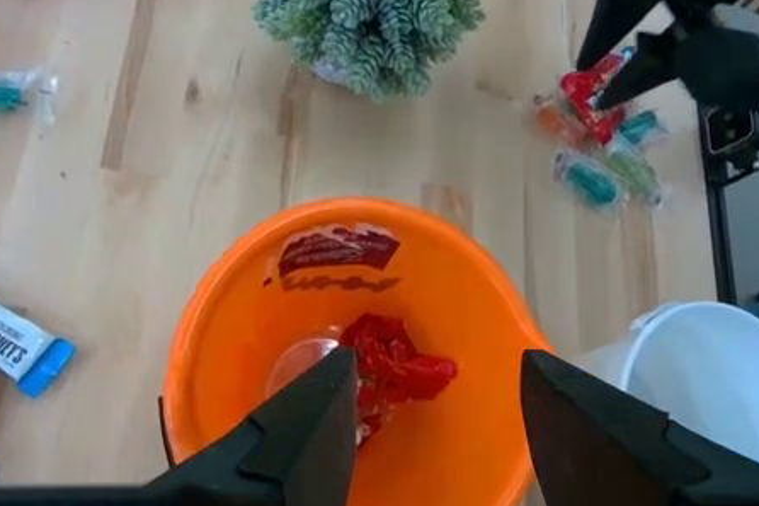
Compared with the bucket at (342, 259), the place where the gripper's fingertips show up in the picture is lower.
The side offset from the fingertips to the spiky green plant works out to 2.2cm left.
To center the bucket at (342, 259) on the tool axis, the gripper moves 3.6cm left and 3.6cm down.
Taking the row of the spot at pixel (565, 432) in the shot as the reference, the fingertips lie above it.
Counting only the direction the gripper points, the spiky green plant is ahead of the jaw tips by 25.7cm.
